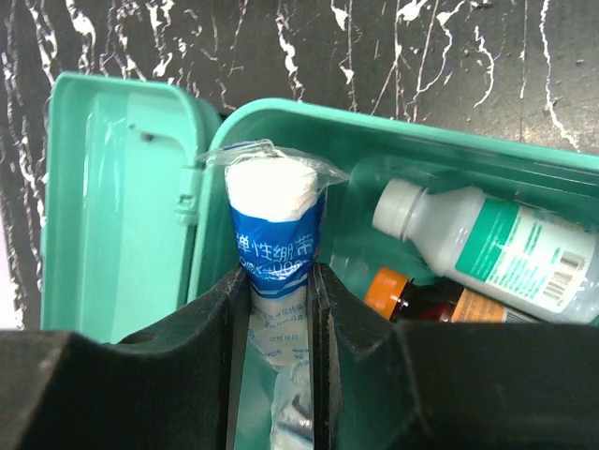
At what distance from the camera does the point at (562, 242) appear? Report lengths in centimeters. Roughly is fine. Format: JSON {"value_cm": 15}
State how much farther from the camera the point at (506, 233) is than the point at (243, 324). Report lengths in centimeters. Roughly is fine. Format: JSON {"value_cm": 4}
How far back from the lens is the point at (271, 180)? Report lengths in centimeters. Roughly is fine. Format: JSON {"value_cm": 11}
